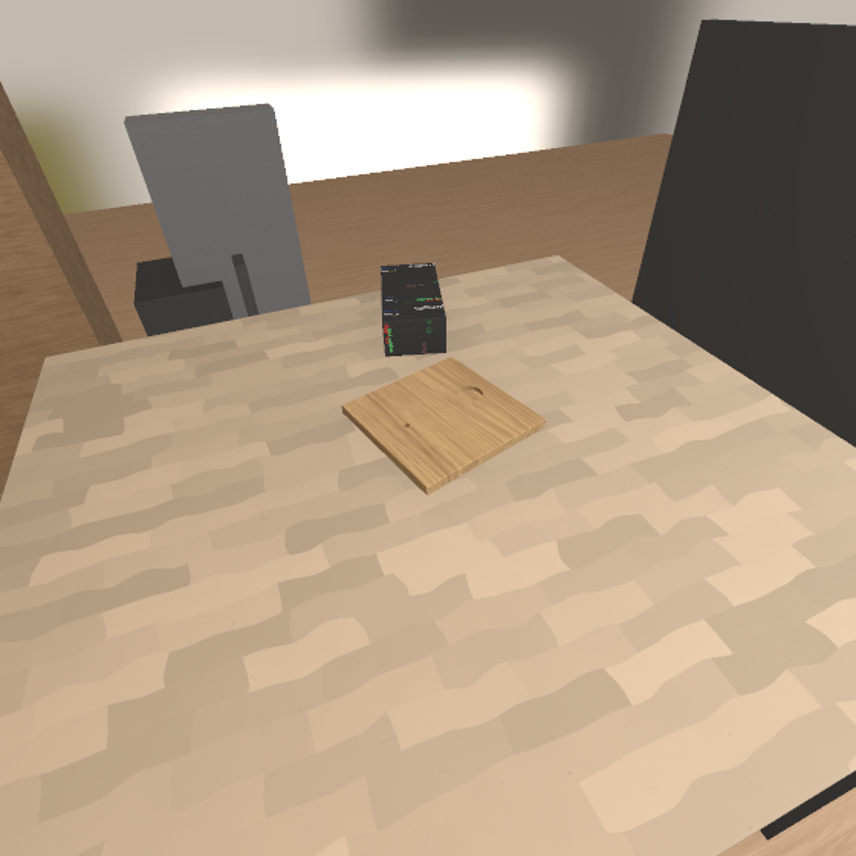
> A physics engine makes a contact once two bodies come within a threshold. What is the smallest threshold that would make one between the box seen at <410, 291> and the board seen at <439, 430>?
23 millimeters.
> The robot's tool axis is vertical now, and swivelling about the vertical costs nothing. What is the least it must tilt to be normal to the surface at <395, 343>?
90 degrees.
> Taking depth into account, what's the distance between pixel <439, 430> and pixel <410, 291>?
222 millimeters.
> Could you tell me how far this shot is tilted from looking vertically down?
50 degrees.
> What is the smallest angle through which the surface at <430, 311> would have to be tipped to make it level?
1 degree.
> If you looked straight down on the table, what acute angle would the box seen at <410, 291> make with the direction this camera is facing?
3 degrees.
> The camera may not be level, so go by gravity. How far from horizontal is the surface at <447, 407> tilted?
0 degrees.
